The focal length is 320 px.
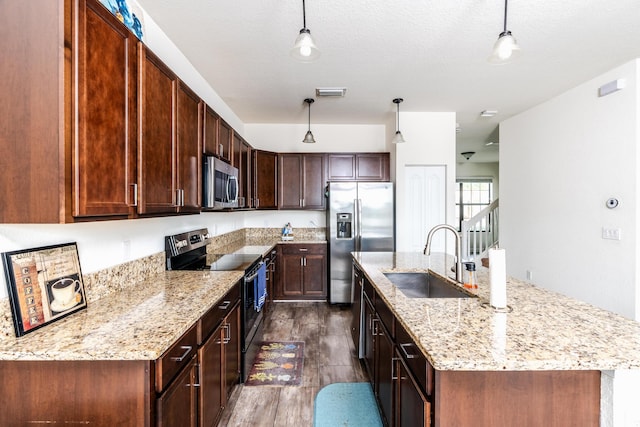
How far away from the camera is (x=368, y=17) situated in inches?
88.5

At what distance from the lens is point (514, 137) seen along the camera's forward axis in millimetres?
4738

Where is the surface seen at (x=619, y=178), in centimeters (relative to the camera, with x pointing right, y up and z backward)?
(289, 34, -310)

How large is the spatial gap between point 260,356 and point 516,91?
3999 millimetres

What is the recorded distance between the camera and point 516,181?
4.68 meters

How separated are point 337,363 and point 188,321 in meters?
1.80

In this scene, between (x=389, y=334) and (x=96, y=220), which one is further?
(x=389, y=334)

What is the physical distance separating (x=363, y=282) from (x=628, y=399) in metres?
1.72

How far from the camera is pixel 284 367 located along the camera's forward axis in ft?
9.05

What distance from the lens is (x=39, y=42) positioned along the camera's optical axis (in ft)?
3.59

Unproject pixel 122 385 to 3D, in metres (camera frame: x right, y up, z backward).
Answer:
(-0.71, -0.62, -1.15)

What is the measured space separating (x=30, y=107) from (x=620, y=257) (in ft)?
14.5

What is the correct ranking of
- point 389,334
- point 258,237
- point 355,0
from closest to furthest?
point 389,334 < point 355,0 < point 258,237

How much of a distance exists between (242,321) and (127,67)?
5.92ft

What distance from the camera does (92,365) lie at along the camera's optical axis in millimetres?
1146

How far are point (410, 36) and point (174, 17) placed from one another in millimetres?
1742

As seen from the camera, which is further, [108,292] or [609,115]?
[609,115]

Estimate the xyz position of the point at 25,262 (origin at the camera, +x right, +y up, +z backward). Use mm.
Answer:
(-1187, -198, -1296)

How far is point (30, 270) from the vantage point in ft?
4.30

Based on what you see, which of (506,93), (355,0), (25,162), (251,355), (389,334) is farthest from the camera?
(506,93)

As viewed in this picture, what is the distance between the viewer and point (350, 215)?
449cm

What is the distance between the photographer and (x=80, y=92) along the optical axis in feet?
3.79

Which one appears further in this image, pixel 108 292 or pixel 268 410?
pixel 268 410
